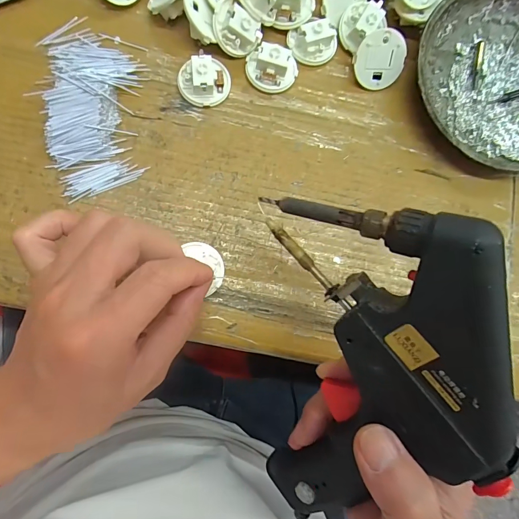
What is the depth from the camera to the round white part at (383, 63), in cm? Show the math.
Edges: (379, 29), (379, 90)
Physical size across the line of sight ≈ 4.6 cm
Size in the image = 90 - 29 = 61 px
Focal length ≈ 340 px
Distance = focal length · physical size / size in the image = 340 · 4.6 / 61 = 25.6 cm
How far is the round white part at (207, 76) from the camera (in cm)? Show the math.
Edges: (202, 52), (202, 107)
Physical size across the line of sight ≈ 4.0 cm
Size in the image = 107 - 52 = 55 px
Distance = focal length · physical size / size in the image = 340 · 4.0 / 55 = 24.7 cm
